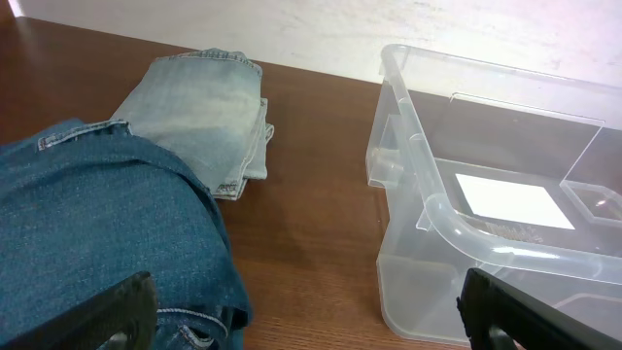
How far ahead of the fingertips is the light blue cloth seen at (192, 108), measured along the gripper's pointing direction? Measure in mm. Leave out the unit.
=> 261
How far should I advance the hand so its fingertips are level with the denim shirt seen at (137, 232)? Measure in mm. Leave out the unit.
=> 79
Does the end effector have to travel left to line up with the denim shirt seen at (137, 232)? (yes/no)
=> Yes
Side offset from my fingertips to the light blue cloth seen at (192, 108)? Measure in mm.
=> left by 127
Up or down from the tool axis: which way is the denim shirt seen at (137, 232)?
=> down
